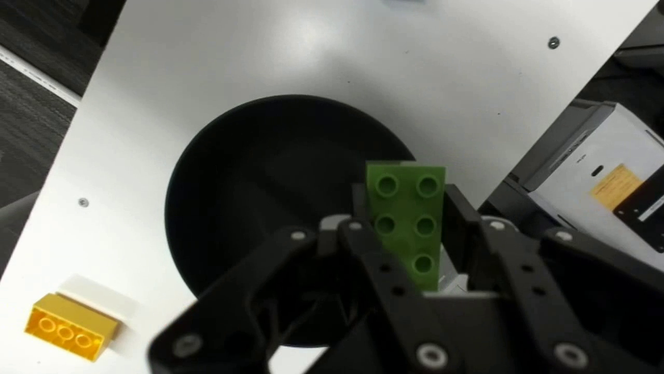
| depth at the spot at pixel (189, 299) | 33.3 cm |
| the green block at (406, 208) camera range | 16.2 cm |
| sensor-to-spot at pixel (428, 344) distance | 7.0 cm |
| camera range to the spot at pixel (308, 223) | 29.8 cm |
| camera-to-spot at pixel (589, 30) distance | 25.7 cm |
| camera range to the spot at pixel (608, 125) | 68.8 cm |
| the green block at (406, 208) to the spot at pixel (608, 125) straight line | 71.2 cm |
